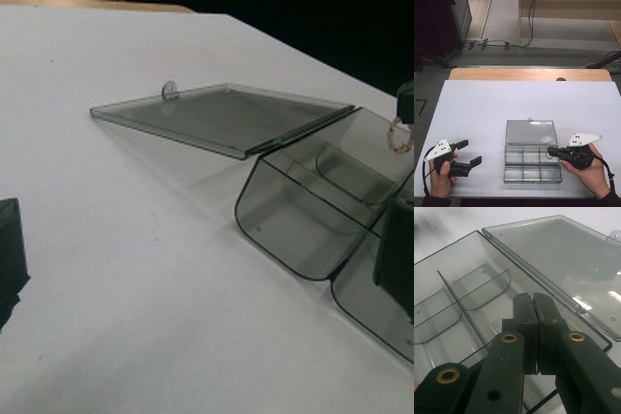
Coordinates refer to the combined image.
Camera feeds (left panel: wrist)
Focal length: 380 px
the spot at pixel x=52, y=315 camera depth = 5.3 inches.
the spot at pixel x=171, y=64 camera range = 15.5 inches.
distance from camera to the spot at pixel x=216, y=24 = 23.8 inches.
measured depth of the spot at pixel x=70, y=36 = 14.2 inches.
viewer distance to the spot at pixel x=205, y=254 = 7.5 inches.
